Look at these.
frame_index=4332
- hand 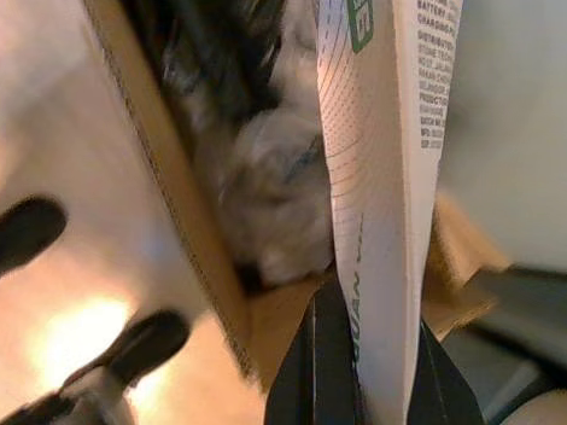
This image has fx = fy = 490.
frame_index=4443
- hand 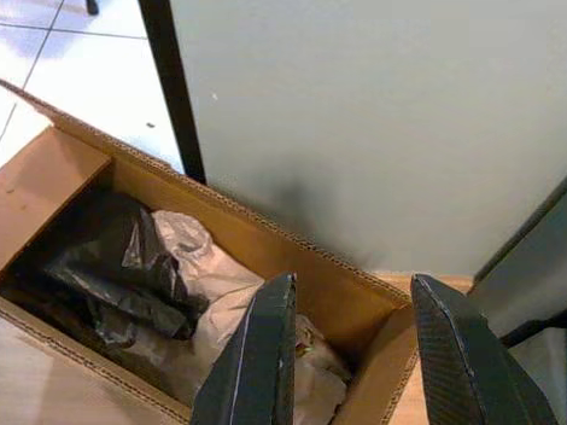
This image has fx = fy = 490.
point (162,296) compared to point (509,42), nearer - point (509,42)
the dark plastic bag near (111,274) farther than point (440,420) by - 46.8 cm
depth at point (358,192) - 59.7 cm
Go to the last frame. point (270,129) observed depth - 50.6 cm
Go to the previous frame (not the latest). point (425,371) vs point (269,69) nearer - point (425,371)
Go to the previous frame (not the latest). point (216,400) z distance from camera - 70.6 cm
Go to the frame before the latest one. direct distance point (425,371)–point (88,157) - 67.4 cm
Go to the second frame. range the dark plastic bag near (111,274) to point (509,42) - 45.5 cm
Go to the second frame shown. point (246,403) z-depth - 7.1 cm
